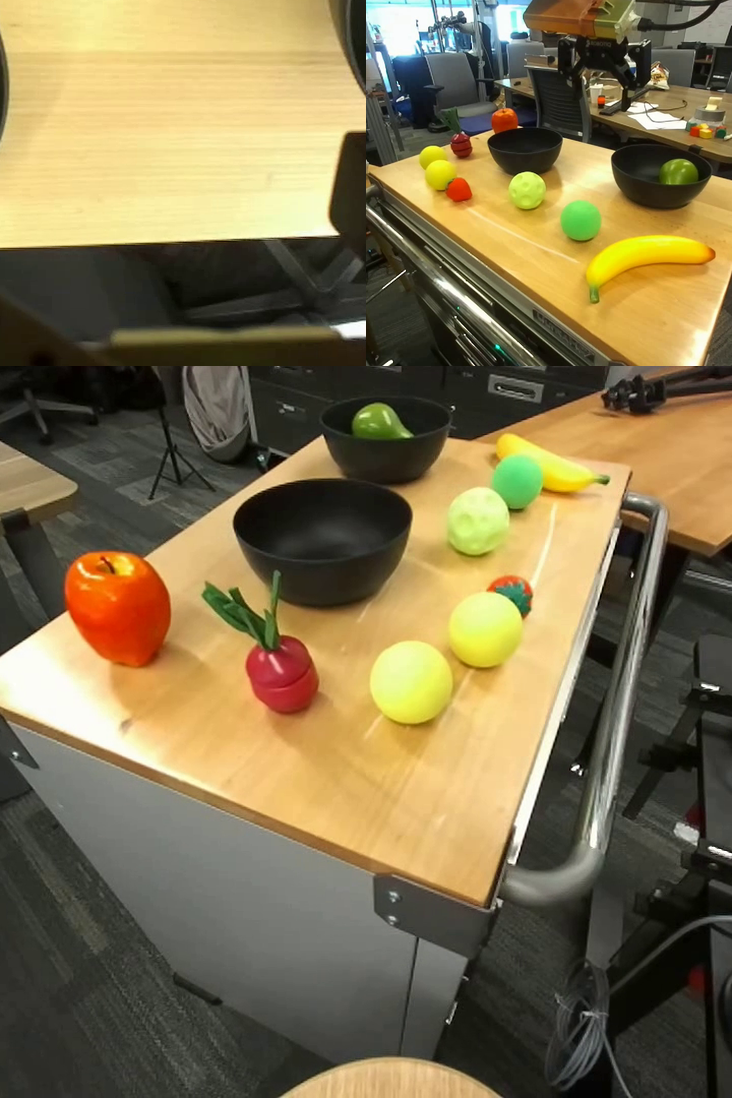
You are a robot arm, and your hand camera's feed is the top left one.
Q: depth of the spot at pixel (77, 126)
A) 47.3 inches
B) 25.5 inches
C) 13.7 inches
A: C
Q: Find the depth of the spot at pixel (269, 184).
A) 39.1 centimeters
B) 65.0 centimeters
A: A
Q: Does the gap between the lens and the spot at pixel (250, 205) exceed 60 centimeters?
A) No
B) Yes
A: A
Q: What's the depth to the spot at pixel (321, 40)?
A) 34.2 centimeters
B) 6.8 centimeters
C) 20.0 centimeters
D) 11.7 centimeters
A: A
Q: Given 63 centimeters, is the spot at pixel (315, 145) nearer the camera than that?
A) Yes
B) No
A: A
